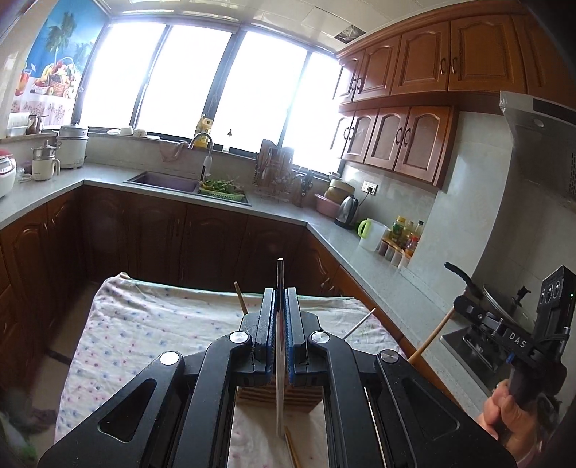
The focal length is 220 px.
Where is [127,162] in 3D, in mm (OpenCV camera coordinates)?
(-1257, -571, 1380)

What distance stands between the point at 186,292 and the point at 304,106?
6.211 ft

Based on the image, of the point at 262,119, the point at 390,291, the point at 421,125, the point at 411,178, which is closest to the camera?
the point at 390,291

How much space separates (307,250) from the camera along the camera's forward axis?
1.321m

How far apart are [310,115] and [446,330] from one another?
6.360 ft

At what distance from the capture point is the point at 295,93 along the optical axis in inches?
68.16

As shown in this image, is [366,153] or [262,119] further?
[262,119]

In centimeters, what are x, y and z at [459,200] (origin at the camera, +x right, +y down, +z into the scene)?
(75.2, -14.7, 76.6)

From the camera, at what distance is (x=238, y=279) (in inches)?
56.20

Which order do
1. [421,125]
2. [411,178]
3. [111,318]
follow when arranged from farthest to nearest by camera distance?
1. [411,178]
2. [421,125]
3. [111,318]

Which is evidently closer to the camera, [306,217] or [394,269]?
[394,269]

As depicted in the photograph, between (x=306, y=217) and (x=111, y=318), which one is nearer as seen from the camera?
(x=111, y=318)

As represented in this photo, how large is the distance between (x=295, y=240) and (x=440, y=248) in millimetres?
860

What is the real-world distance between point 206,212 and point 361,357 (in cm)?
123.9

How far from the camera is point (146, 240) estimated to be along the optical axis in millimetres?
1146

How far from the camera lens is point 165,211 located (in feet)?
3.680

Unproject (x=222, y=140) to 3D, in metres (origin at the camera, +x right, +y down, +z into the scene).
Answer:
(-0.536, -0.784, 1.713)

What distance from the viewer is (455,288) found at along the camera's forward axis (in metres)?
0.714

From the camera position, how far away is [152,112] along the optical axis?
146.8cm

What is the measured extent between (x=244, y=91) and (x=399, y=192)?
149.3cm

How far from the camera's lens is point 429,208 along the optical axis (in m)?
1.149

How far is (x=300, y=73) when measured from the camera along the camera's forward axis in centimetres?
167.7

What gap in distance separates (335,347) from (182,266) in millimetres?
1392
